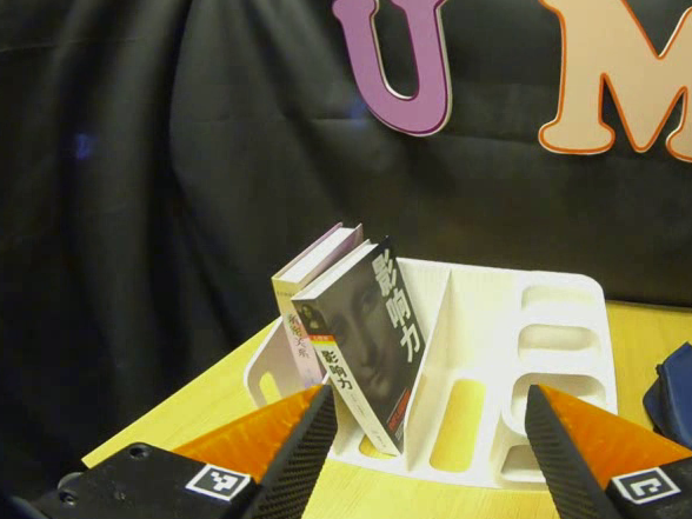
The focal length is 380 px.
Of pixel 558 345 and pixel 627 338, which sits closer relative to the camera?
pixel 558 345

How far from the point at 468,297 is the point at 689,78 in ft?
1.55

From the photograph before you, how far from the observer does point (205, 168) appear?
71.2 cm

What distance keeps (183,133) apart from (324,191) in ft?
1.09

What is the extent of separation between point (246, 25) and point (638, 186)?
2.519 feet

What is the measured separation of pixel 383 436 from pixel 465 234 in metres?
0.43

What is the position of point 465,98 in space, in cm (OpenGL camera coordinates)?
(16.7, 27.3, -49.1)

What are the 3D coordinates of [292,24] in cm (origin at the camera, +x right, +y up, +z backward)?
(-12.6, 46.7, -55.3)

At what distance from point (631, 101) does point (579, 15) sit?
0.16 metres

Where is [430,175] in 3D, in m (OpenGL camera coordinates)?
(0.138, 0.160, -0.607)

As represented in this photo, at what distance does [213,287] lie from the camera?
830mm

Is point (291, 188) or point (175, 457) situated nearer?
point (175, 457)

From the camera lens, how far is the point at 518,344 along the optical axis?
319 mm

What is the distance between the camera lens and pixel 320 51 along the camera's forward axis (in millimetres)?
565

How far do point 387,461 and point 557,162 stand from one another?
0.52 m

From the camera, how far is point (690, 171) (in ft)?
1.20

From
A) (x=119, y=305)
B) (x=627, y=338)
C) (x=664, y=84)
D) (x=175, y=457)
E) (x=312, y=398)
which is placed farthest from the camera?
(x=119, y=305)

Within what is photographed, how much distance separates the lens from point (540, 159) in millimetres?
491

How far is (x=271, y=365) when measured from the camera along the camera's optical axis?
15.02 inches

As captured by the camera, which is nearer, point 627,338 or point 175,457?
point 175,457

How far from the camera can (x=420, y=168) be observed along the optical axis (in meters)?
0.61

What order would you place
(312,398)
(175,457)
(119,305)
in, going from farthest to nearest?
(119,305) > (312,398) > (175,457)

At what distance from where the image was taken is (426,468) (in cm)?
34.6
